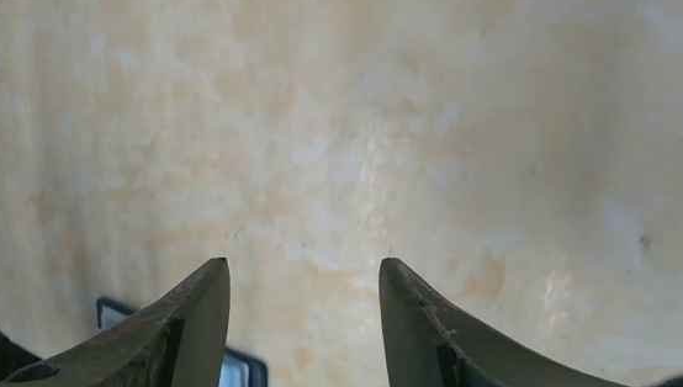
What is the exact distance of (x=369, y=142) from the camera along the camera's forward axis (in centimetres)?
23.7

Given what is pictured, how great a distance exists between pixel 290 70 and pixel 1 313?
40.6cm

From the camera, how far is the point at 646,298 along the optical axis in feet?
0.612

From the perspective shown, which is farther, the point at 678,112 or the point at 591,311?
the point at 591,311

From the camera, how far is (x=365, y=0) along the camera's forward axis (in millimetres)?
228

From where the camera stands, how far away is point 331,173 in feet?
0.823

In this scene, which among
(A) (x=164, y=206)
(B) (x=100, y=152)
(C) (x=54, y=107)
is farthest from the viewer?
(C) (x=54, y=107)

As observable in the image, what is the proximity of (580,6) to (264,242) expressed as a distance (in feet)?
0.589

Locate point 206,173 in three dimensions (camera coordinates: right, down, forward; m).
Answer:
(-0.076, -0.011, 0.298)

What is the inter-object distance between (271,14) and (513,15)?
115mm

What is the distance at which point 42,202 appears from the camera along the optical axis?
1.326 ft

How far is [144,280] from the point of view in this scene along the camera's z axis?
0.346 m

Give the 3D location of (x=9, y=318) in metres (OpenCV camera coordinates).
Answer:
(-0.305, 0.115, 0.472)

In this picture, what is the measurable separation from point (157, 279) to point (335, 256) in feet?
0.471

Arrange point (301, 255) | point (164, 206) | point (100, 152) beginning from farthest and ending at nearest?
point (100, 152) > point (164, 206) > point (301, 255)

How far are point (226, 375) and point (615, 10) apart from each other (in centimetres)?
25.8

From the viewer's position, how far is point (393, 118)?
229 mm

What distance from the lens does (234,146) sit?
11.12 inches

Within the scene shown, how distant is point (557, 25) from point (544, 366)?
14.6 cm

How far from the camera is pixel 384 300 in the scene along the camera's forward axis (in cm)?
14.0

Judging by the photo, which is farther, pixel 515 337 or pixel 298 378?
pixel 298 378

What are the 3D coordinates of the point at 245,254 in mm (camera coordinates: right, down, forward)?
(-52, 33, 290)

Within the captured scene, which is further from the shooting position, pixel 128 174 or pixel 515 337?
pixel 128 174
